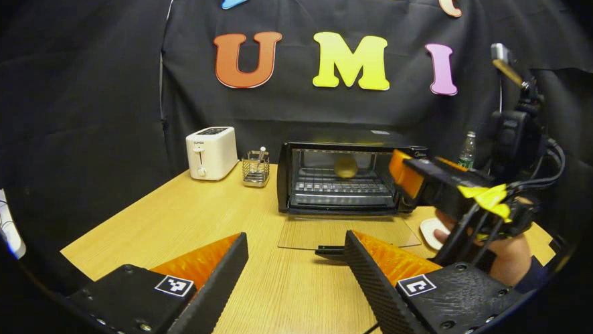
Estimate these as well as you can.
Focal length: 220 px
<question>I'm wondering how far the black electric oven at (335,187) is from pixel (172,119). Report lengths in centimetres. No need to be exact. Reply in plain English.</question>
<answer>The 3D distance between pixel (172,119) and the black electric oven at (335,187) comes to 88 centimetres.</answer>
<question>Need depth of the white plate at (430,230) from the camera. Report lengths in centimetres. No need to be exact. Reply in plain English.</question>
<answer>The distance from the camera to the white plate at (430,230) is 39 centimetres.</answer>
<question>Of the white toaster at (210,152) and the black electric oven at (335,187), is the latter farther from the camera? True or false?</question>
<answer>false</answer>
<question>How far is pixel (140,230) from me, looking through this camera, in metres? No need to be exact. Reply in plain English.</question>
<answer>The distance between the lens and pixel (140,230) is 0.37 metres.</answer>
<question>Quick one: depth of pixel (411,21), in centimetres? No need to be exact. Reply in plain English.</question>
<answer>Pixel (411,21) lies at roughly 70 centimetres from the camera.</answer>
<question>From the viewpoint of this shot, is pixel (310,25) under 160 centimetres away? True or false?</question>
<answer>true</answer>
